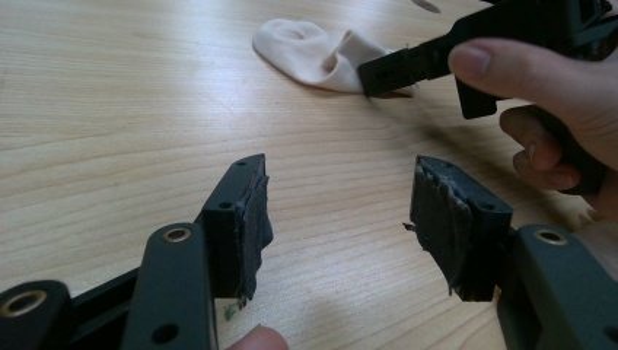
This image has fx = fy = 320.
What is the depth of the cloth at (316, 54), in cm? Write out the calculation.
Real size ≈ 8.0 cm
Endpoints: (253, 43), (361, 63)
Size in the image = √((361 − 253)² + (63 − 43)²) = 110 px
Distance from the camera = focal length × real size ÷ size in the image = 320 × 8.0 ÷ 110 = 23.3 cm
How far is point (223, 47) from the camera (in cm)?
21.8
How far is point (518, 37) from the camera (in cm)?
14.9
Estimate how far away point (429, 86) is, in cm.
27.5
